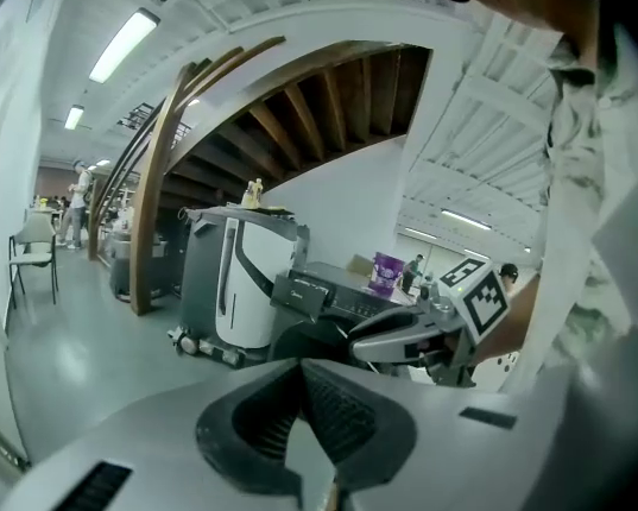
[request] Which is closer to the camera if you compare the spot at pixel <371, 208> and the spot at pixel <136, 232>?
[reply] spot at pixel <136, 232>
[request] How far is the spot at pixel <328, 206> beyond the spot at pixel <153, 391> as seen from the camera (centimeters)?
[reply] 159
[request] Any idea how far the spot at pixel <441, 187> is from the spot at pixel <328, 206> (centimeters)?
[reply] 275
[request] Camera distance of the spot at pixel <441, 187> (centimeters)?
[reply] 328
[request] What's the distance from my viewpoint to the spot at pixel <308, 384> (centimeters)?
[reply] 9
[request] Could you check if the spot at pixel <396, 142> is closer to the camera than 400 centimetres? Answer yes or no.
[reply] Yes
